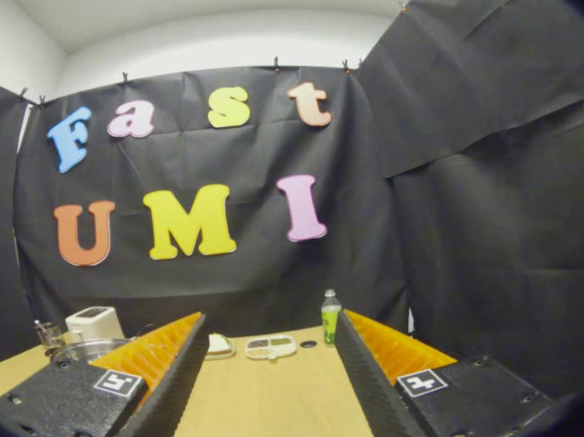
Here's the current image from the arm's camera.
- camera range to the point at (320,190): 111.8 cm
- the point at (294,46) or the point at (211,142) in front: the point at (211,142)
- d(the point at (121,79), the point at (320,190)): 144.8 cm
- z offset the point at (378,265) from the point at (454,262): 33.9 cm
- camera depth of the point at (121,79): 118.8 cm
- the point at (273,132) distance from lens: 113.2 cm
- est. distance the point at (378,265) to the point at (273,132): 81.1 cm
